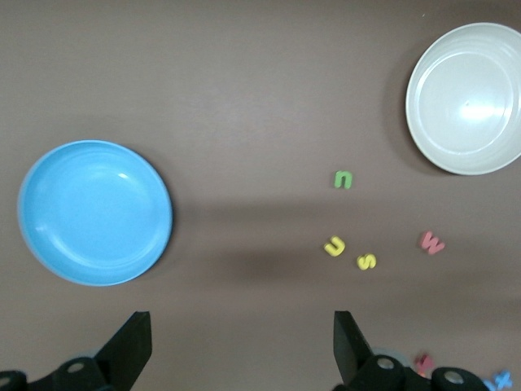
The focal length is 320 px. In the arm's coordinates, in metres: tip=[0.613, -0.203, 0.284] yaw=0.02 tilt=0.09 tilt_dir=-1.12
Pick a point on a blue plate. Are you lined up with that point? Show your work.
Blue plate: at (94, 205)
Spot straight below the gripper: (248, 208)
Error right in the image ≈ -0.213 m
Error up in the image ≈ 0.011 m
Image right, in the arm's axes = (cos(yaw), sin(yaw)) = (cos(0.02), sin(0.02)) = (1.000, 0.020)
Image up, in the arm's axes = (-sin(yaw), cos(yaw)) = (-0.020, 1.000)
Move = error right · image right + error up · image up = -0.213 · (1.000, 0.020) + 0.011 · (-0.020, 1.000) = (-0.213, 0.007) m
New position = tip + move = (0.613, -0.203) + (-0.213, 0.007) = (0.400, -0.196) m
Distance to move = √((-0.213)² + 0.007²) = 0.213 m
Lined up (within 0.02 m)? 0.213 ≥ 0.02, so no
